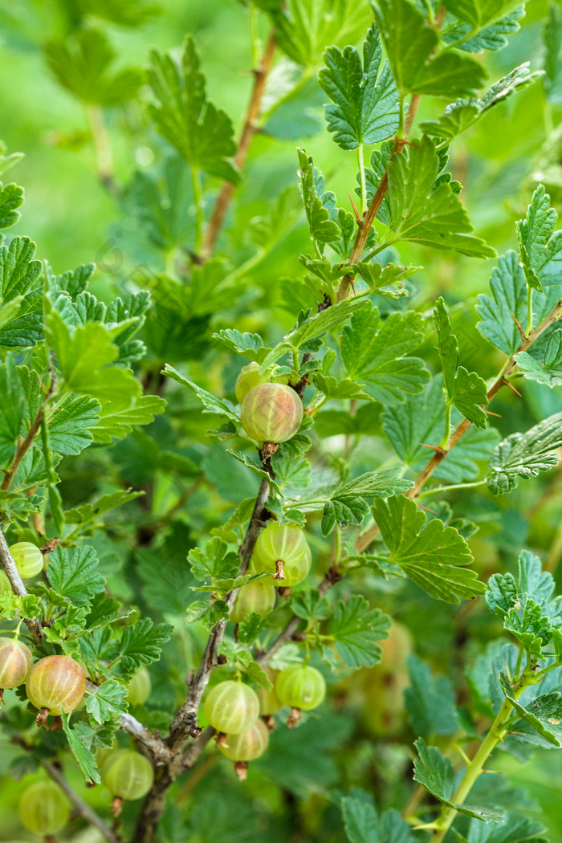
> Find the depth of the green lobed leaf @ 190,113.
378 mm
> Give me the range from the camera to the small green fruit @ 283,552.
274 mm
> Judging by depth only, is the ripening reddish gooseberry @ 55,686 nearer to the viewer than the spot at pixel 422,703?
yep
